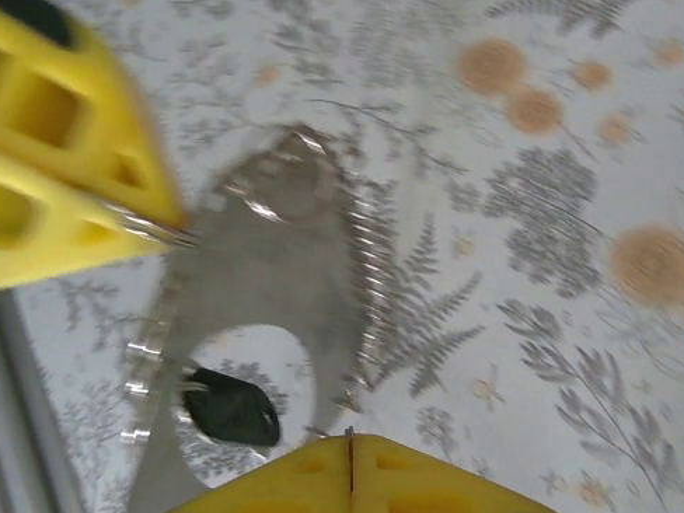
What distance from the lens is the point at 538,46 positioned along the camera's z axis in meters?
0.322

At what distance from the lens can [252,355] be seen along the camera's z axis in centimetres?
29.4

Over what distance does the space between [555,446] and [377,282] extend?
0.380 feet

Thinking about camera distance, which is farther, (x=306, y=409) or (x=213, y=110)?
(x=213, y=110)

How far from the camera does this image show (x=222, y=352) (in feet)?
0.979

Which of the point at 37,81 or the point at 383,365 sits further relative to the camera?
the point at 383,365

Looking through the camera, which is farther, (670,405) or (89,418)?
(89,418)

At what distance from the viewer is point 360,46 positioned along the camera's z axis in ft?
1.152

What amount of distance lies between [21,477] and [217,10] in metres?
0.324

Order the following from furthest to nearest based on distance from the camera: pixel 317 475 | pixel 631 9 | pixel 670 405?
pixel 631 9 > pixel 670 405 > pixel 317 475

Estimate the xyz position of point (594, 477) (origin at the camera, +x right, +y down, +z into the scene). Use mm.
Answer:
(112, 98, 239)

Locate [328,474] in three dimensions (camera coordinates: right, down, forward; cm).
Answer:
(-0.2, 3.1, 7.6)

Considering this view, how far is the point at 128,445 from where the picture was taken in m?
0.291

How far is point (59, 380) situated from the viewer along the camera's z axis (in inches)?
12.34

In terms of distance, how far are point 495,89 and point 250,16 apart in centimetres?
18.1

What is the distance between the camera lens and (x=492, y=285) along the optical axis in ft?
0.916

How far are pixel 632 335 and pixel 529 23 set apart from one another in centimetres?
19.5

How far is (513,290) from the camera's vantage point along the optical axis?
276mm

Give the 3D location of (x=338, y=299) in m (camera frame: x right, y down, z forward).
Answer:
(-0.002, 0.023, 0.293)

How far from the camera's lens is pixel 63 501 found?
0.297 metres

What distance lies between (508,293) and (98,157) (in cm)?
22.4

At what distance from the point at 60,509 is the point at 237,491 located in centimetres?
28.5

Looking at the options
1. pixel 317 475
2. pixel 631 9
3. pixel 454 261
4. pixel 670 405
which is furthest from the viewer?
pixel 631 9
